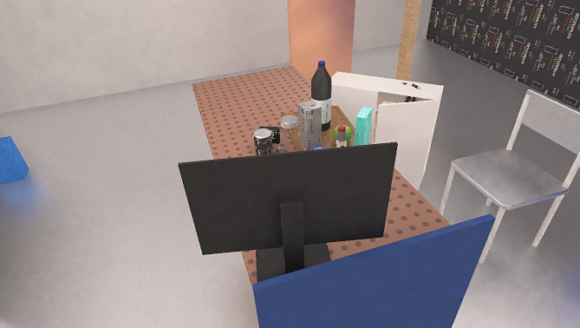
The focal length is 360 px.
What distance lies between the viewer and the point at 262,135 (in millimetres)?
1458

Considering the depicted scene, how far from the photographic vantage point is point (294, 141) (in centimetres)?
161.1

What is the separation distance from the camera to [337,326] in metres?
1.072

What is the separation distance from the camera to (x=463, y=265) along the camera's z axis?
110.7cm

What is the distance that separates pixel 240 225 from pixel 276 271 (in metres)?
0.202

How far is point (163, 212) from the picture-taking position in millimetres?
2630

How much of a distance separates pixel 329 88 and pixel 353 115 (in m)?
1.093

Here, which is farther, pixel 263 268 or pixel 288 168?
pixel 263 268

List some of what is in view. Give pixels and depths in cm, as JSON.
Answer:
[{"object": "monitor", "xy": [290, 203], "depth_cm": 88.2}, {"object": "can", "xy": [263, 141], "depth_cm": 146.0}, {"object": "box", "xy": [363, 127], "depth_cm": 142.5}]

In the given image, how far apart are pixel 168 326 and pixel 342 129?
140.2 centimetres

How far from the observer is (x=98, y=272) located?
220.6 centimetres

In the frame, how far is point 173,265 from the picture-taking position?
7.328 ft

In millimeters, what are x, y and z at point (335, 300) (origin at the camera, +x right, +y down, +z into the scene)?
(121, 368, 989)

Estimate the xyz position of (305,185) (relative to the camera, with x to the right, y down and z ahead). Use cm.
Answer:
(3.8, 5.2, 88.8)

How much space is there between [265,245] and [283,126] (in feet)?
2.630

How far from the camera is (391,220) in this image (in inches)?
47.54

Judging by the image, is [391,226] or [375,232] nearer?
[375,232]

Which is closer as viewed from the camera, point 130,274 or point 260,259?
point 260,259
